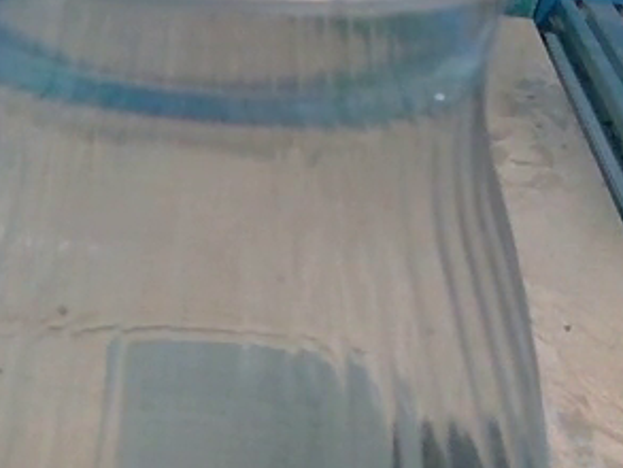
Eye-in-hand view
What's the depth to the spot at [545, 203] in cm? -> 39
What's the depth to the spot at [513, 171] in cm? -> 41
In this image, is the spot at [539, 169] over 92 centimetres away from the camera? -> no
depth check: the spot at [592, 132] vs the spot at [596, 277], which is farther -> spot at [592, 132]
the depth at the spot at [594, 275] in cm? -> 36
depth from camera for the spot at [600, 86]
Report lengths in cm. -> 54
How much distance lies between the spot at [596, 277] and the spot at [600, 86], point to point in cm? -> 22
